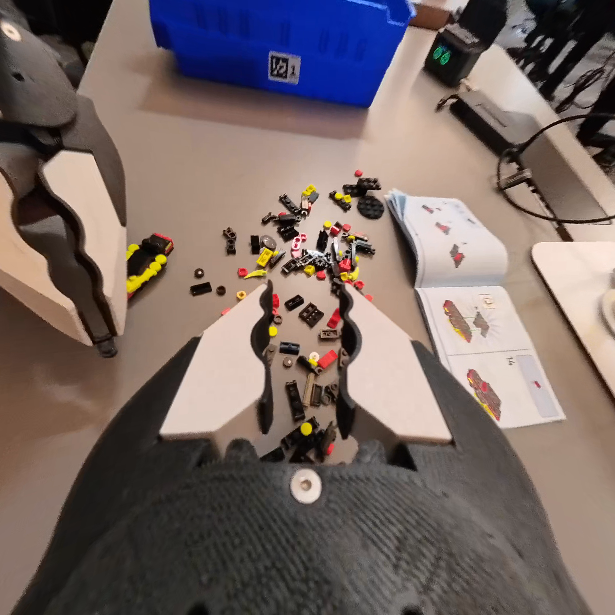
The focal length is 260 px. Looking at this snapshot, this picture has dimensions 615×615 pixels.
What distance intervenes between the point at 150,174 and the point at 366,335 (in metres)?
0.290

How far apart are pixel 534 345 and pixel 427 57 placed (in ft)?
1.735

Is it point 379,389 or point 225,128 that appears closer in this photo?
point 379,389

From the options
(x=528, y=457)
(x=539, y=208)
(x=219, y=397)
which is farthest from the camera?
(x=539, y=208)

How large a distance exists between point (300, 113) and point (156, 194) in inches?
9.05

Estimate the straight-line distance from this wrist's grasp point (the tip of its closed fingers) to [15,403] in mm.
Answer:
205

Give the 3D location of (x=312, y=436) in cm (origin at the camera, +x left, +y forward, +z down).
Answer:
(-0.3, 18.5, 9.2)

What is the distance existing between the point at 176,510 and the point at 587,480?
315mm

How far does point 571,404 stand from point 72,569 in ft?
1.124

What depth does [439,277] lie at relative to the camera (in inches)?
10.30

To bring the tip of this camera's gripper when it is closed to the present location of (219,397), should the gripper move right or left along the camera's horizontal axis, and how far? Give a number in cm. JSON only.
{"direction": "left", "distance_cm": 2.4}

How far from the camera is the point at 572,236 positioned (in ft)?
1.118

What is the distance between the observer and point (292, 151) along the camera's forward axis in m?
0.317

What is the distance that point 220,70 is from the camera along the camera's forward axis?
1.104 ft

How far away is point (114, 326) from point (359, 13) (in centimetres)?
40.2

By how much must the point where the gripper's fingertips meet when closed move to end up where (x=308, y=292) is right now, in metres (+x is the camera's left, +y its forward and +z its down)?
(-0.001, 0.087, 0.001)

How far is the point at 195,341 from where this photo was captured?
9.1 centimetres

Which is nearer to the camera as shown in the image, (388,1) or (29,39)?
(29,39)

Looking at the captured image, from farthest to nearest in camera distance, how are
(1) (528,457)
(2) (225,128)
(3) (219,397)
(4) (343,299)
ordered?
(2) (225,128)
(1) (528,457)
(4) (343,299)
(3) (219,397)

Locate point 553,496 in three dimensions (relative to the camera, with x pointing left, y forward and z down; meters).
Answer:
(-0.190, 0.199, 0.146)

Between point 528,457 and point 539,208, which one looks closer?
point 528,457

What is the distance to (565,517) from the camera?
7.64 inches

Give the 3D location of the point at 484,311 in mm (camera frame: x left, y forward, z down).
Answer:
(-179, 260, 4)

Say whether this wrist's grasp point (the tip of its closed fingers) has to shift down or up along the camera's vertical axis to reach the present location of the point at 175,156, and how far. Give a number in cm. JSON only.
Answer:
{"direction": "up", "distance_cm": 15.0}

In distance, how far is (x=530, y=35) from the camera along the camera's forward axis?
5.878 feet

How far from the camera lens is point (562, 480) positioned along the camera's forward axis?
0.673 feet

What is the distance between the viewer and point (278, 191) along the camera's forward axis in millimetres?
287
